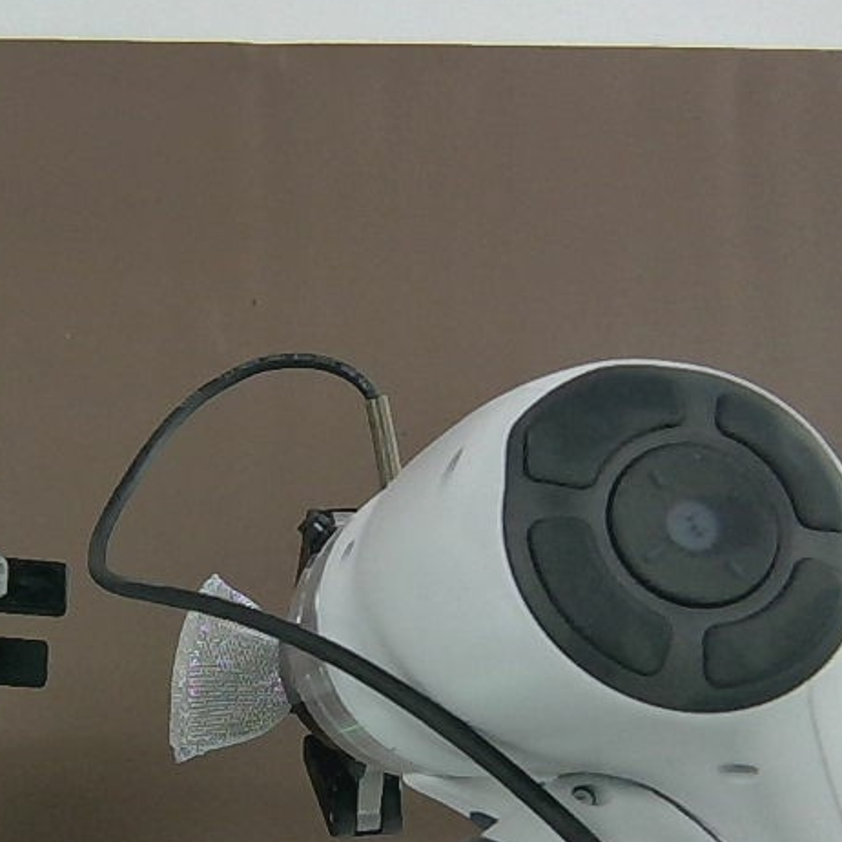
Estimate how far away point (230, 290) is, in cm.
88.2
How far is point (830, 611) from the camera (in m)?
0.23
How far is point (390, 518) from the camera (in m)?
0.28
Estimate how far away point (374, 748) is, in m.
0.35
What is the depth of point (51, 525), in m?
0.86
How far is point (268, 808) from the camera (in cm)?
84.1
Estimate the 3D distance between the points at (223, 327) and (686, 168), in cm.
34.9
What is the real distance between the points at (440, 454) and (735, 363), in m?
0.69
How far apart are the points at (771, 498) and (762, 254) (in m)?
0.74
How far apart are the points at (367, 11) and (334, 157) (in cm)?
11.7
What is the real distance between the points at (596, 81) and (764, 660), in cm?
78.2
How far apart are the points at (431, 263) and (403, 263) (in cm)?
1.9
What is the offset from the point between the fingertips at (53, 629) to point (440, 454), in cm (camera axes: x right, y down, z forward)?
12.3, -5.0, -27.3
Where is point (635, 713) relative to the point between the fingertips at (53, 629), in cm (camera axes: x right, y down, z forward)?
15.2, 0.1, -31.5
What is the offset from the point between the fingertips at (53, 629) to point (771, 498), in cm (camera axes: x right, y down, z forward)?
18.0, -3.8, -30.8
